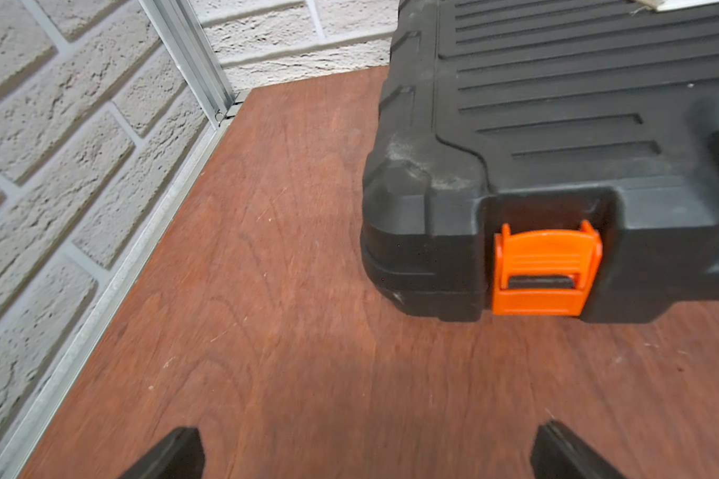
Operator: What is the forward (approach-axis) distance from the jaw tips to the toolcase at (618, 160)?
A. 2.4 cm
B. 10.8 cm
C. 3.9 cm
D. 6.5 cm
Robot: D. 6.5 cm
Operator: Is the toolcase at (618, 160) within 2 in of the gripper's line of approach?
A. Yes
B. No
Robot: B. No
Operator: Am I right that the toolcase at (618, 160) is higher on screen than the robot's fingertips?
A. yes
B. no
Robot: A. yes
